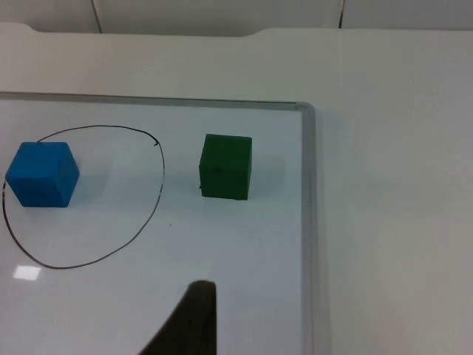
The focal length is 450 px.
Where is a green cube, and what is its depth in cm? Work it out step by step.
Pixel: (225, 166)
Edge pixels: (222, 197), (228, 136)
Size in pixels = sqrt((228 - 222)^2 + (197 - 136)^2) = 61 px
Real size ≈ 6.6 cm
Depth = focal length * real size / size in pixels = 450 * 6.6 / 61 = 48.7 cm
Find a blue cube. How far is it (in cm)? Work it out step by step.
Pixel: (42, 174)
Edge pixels: (42, 142), (42, 207)
Size in pixels = 207 - 142 = 65 px
Real size ≈ 6.9 cm
Depth = focal length * real size / size in pixels = 450 * 6.9 / 65 = 47.8 cm
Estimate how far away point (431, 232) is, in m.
0.454
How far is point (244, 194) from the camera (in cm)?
47.7
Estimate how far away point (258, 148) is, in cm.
53.9
